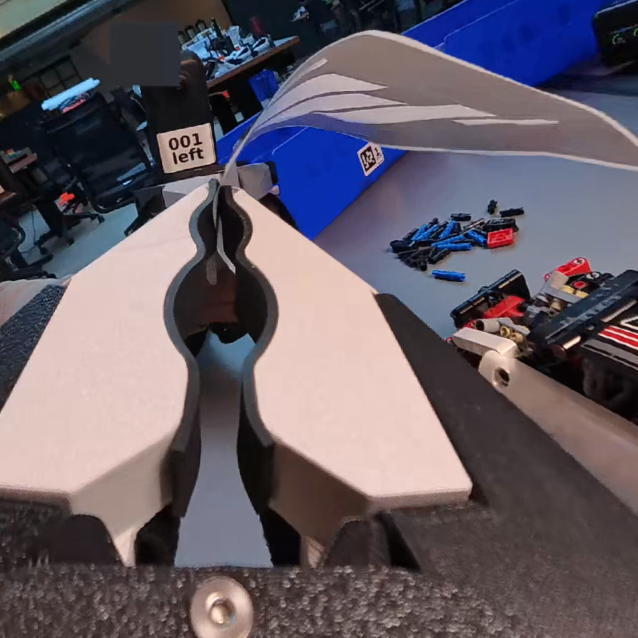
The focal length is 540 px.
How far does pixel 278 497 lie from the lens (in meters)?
0.079

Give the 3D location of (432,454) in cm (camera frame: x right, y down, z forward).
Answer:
(1.3, 1.6, 7.5)

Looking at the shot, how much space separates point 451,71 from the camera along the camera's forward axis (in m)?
0.132

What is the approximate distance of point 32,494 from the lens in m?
0.062

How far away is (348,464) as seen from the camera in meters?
0.072

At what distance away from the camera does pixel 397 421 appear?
78 mm

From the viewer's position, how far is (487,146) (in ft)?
0.491

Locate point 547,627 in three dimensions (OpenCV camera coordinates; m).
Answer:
(0.021, 0.029, 0.062)

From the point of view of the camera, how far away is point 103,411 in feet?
0.236

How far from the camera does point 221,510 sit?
291 millimetres

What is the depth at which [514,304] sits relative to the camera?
295 mm
